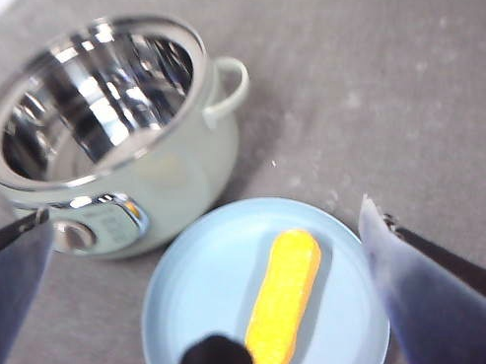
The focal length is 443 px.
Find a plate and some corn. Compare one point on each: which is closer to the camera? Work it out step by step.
Plate: at (202, 295), depth ≈ 39.7 cm
Corn: at (281, 299), depth ≈ 34.1 cm
Depths: 34.1 < 39.7
Closer: corn
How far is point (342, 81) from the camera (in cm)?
53.4
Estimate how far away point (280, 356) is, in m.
0.315
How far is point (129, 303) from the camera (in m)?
0.417
